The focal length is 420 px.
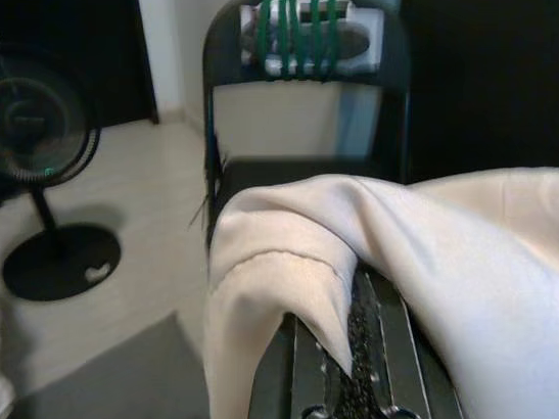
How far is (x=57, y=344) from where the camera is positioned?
3.151ft

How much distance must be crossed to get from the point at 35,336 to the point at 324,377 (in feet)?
3.66

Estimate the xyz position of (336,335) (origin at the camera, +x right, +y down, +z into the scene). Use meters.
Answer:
(0.010, 0.021, 0.070)

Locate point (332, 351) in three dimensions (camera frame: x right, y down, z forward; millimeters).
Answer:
(9, 24, 69)

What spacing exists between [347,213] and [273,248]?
0.02 m

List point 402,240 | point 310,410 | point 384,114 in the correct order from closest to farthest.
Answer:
point 310,410 < point 402,240 < point 384,114

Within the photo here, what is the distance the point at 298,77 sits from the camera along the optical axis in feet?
2.76

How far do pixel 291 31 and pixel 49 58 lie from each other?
57.2cm

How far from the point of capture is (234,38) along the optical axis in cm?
82.1

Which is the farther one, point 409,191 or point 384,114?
point 384,114

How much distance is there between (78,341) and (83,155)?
0.45m

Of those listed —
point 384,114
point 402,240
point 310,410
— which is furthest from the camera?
point 384,114

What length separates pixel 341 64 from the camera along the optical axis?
2.710 feet

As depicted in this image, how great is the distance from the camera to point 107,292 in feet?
3.57

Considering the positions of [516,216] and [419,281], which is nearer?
[419,281]

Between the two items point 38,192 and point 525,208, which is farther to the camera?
point 38,192

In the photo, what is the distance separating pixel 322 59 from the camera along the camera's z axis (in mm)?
819

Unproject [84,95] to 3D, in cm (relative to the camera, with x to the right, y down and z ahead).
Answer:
(-47.8, -27.9, 102.4)

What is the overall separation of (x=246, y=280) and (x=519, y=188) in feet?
0.23

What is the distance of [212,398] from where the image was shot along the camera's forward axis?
4.12 inches

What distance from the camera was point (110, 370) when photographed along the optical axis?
884mm

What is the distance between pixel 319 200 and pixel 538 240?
0.161 ft

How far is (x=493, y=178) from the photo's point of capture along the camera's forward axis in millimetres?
107
